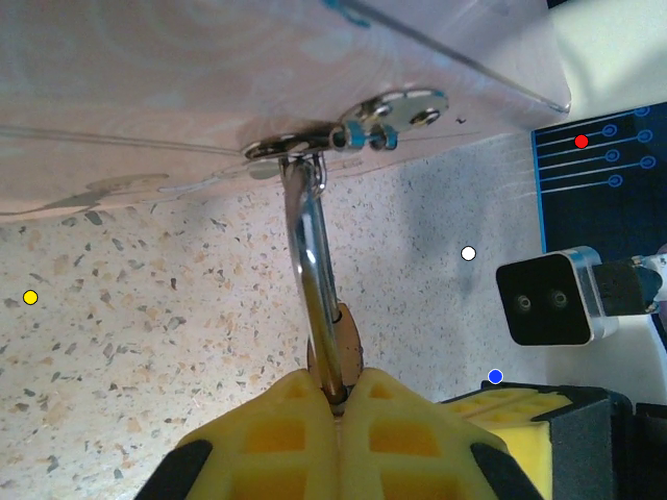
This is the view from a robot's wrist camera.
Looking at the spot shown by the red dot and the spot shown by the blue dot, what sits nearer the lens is the spot shown by the blue dot.
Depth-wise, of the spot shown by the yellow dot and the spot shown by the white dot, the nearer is the spot shown by the yellow dot.
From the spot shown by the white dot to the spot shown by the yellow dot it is 0.297 m.
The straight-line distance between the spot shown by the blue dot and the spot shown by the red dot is 0.431 m.
